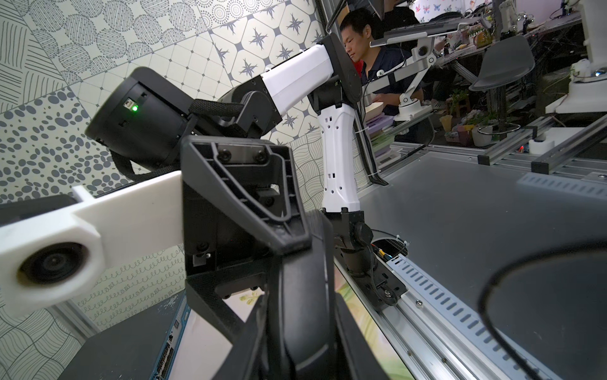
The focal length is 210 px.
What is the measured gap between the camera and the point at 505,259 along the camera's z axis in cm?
36.8

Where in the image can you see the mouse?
[305, 289]

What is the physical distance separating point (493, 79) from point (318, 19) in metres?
2.177

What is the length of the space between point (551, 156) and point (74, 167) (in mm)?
1198

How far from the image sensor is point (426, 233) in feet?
1.610

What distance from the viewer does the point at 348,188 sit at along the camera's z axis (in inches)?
16.00

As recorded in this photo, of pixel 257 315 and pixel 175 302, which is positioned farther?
pixel 175 302

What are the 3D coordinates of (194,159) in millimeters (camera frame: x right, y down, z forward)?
(-54, -12, 109)

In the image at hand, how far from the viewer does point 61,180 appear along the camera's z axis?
56.0 cm

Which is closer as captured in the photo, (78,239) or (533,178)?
(78,239)

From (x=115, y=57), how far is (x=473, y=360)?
0.899m

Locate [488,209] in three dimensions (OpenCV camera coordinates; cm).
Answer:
(42.6, 5.1, 47.9)

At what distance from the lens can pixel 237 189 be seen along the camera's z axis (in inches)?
3.93

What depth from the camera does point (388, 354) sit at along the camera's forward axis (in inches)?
12.69

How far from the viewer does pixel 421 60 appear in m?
0.652

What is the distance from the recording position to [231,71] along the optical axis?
2.008 feet

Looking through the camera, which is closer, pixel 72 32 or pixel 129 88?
pixel 129 88

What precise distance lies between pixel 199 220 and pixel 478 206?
0.601 m
